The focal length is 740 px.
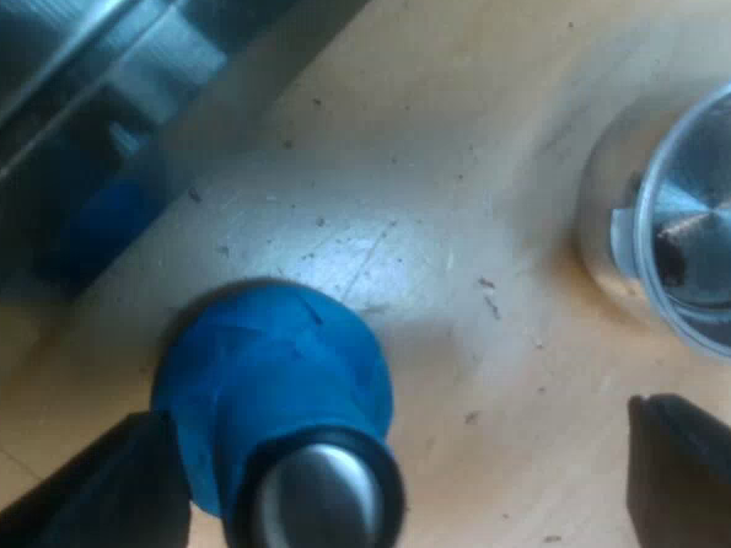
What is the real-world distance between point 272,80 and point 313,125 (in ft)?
0.115

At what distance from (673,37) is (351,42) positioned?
8.0 cm

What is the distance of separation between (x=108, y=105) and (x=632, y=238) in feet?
0.324

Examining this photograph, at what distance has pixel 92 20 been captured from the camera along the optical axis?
0.100m

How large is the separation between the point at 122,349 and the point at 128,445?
0.058 meters

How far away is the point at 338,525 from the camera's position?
0.318ft

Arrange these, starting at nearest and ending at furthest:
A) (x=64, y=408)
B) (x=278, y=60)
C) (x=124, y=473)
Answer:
(x=124, y=473)
(x=278, y=60)
(x=64, y=408)

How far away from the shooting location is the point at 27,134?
9.9cm

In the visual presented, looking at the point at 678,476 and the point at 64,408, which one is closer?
the point at 678,476

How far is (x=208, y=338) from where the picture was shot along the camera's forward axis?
5.64 inches

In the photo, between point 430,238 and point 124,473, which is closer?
point 124,473

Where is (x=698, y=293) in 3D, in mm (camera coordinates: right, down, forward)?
(73, 4, 163)

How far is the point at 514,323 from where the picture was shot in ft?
0.578

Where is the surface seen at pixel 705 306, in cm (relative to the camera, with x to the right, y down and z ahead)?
(7.5, 0.7, 16.3)

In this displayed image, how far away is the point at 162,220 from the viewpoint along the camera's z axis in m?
0.157

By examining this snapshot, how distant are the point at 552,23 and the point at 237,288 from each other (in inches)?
3.71

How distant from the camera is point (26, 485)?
15.4cm

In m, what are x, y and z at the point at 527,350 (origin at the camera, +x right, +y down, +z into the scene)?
(0.039, 0.018, 0.177)

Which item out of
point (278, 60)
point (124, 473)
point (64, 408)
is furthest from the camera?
point (64, 408)

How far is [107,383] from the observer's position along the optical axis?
0.513ft

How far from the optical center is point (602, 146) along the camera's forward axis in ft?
0.573

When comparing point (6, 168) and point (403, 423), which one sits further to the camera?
point (403, 423)
